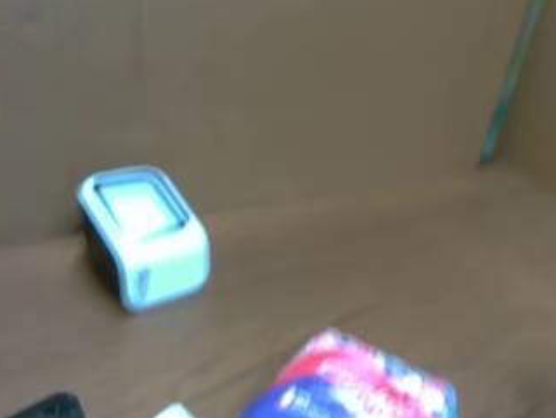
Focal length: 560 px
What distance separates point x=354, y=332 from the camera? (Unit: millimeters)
Approx. 561 mm
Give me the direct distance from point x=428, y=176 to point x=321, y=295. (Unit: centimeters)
Approx. 45.3 cm
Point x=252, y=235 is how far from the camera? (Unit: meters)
Approx. 0.713 m
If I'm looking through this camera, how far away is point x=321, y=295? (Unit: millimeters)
Approx. 611 mm
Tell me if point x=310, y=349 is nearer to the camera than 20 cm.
No
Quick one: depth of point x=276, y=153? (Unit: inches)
Approx. 30.9 in
